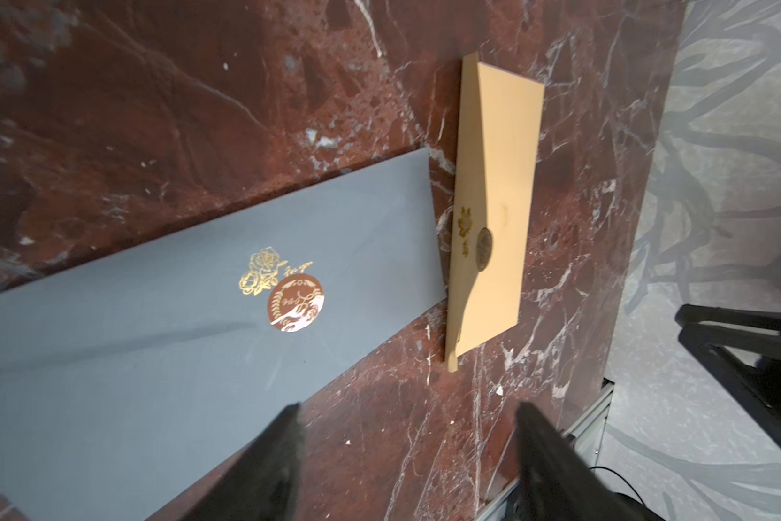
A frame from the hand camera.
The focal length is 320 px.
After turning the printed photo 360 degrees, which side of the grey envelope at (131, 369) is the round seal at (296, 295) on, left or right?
right
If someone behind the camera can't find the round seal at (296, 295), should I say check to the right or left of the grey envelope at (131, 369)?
right
